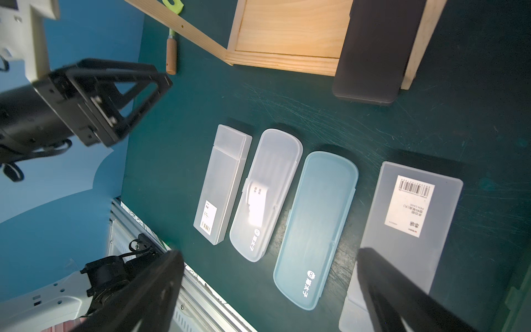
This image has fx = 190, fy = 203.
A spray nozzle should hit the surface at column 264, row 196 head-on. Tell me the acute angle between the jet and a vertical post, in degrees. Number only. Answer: 2
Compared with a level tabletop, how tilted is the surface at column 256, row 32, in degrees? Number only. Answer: 1
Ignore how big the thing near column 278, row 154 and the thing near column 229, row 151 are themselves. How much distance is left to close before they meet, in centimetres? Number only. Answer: 1.7
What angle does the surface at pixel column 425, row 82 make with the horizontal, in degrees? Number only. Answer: 0
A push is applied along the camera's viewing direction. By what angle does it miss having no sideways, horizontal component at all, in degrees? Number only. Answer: 31
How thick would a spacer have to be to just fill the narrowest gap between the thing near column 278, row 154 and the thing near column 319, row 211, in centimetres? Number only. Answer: 1.2
